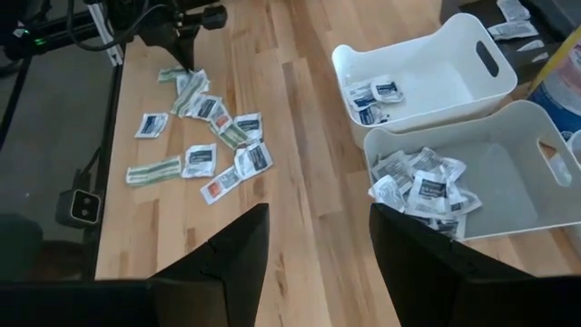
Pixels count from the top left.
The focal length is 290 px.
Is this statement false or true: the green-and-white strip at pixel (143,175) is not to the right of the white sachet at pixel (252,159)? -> true
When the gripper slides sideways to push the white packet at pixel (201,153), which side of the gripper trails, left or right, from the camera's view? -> right
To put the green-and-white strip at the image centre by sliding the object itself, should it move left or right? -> right
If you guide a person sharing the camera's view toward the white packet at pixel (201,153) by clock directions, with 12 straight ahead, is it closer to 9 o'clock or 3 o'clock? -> 9 o'clock
